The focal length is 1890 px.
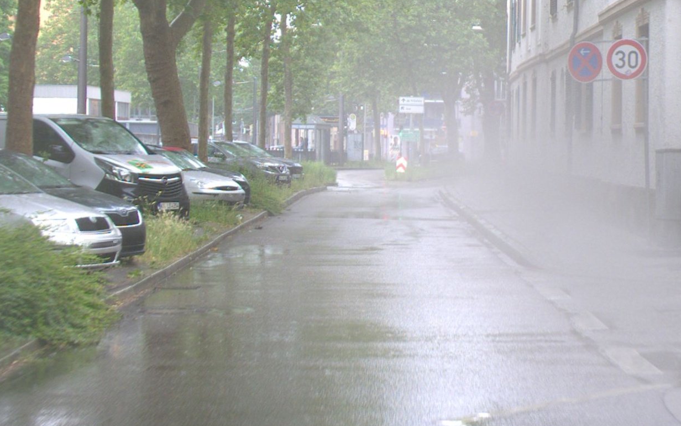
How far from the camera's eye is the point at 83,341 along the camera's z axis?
47.4 ft

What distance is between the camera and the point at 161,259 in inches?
919

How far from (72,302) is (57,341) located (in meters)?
0.76

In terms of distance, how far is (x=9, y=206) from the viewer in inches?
673

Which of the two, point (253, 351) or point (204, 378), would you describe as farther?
point (253, 351)

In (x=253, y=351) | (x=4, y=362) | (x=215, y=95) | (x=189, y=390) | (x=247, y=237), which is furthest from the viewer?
(x=215, y=95)

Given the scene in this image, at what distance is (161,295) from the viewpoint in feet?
65.3

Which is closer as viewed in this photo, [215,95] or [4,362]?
[4,362]

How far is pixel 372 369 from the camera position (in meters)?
13.1

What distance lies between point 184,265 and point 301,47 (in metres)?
48.7

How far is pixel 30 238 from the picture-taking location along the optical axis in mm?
16434

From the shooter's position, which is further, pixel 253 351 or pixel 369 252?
pixel 369 252

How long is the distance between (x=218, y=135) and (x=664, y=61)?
27.6m

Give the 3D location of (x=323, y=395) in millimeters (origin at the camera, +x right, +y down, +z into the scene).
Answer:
(-101, 1088, 11389)

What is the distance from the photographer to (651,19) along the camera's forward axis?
30184mm

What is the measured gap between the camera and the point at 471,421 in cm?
1053

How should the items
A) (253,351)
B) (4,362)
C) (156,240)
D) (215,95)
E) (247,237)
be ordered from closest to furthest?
1. (4,362)
2. (253,351)
3. (156,240)
4. (247,237)
5. (215,95)

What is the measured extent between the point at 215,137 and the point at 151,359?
131ft

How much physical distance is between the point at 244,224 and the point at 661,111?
26.0 ft

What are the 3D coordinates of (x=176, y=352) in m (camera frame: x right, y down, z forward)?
(-1.21, 1.02, 14.09)

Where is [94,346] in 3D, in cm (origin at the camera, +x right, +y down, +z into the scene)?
(-186, 100, 1447)

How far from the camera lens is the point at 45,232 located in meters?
16.1

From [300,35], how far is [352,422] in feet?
205
